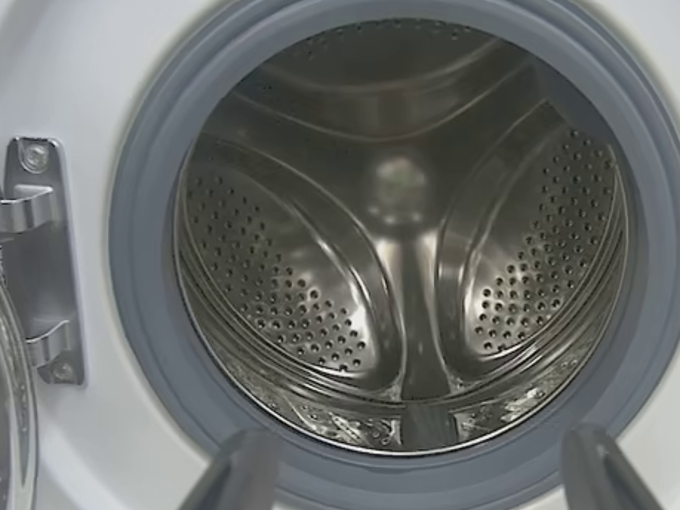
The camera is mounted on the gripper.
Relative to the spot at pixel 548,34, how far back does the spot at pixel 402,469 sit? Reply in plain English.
The spot at pixel 402,469 is farther from the camera than the spot at pixel 548,34 by 94 millimeters.
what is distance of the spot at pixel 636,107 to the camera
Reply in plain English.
The spot at pixel 636,107 has a depth from the camera of 381 millimeters.
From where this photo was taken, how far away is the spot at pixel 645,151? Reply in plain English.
The spot at pixel 645,151 sits 383 millimeters from the camera.
